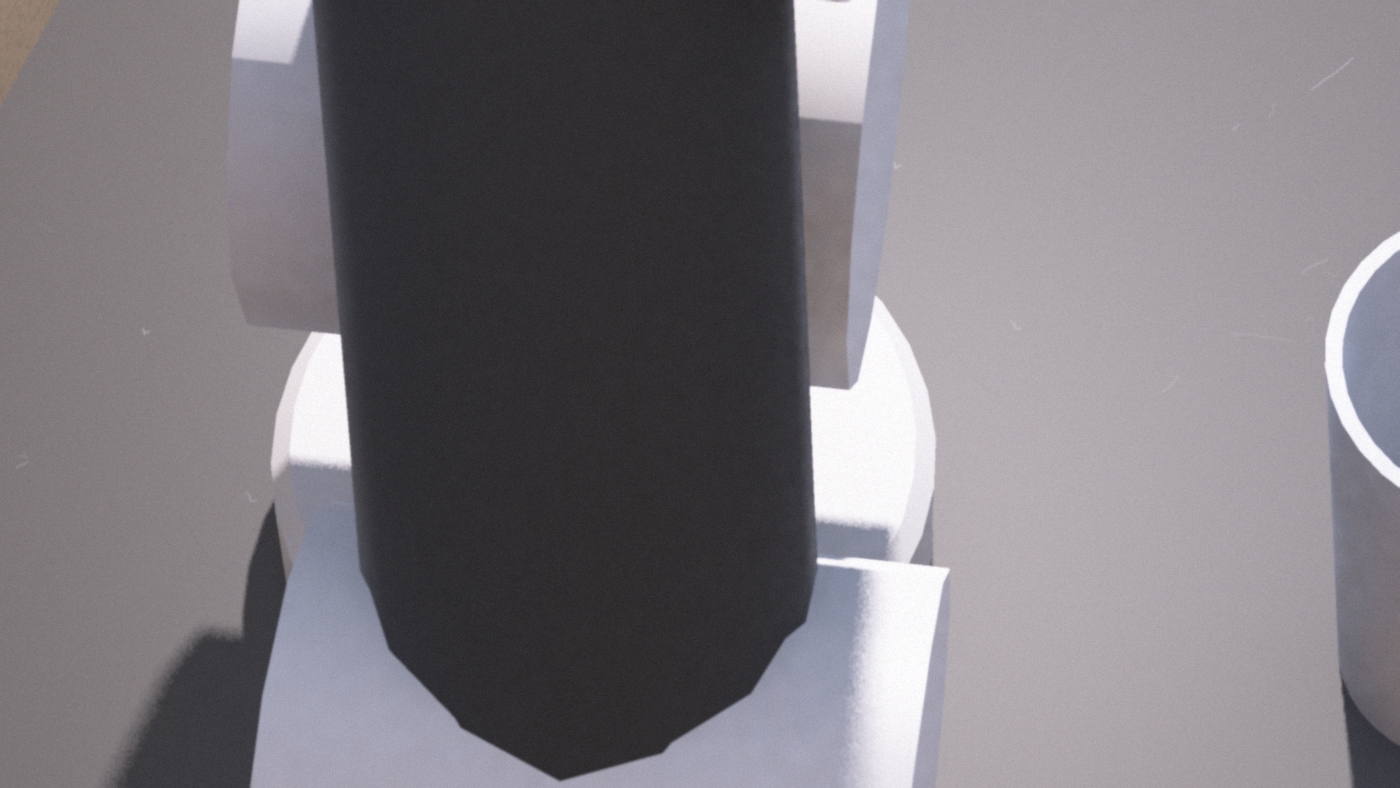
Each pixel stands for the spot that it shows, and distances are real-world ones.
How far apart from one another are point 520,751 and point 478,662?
1.7 cm

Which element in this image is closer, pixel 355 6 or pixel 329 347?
pixel 355 6

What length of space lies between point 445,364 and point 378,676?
2.52 inches

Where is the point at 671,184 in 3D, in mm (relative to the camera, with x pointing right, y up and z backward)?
(-4, 33, -849)

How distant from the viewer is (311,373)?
107.9 cm

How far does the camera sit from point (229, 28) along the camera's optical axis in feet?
3.843

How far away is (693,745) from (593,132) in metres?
0.111

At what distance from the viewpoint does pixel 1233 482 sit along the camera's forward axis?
1.103 meters

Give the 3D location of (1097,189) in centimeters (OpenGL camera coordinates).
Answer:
(8.4, 4.3, -114.4)

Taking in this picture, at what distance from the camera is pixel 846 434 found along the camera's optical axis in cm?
106.9

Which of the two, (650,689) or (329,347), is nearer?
(650,689)

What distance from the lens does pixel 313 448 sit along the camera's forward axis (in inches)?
42.11

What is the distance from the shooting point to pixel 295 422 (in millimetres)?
1073

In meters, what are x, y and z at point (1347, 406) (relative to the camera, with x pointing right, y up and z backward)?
(0.119, -0.002, -0.987)

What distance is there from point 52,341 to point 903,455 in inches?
7.37

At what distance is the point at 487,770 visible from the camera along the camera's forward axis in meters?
0.892

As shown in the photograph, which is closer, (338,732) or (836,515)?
(338,732)

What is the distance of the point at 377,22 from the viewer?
84.4cm

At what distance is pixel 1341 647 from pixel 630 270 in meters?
0.265

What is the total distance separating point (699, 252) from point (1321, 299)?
30.0cm

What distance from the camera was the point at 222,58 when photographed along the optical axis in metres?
1.167
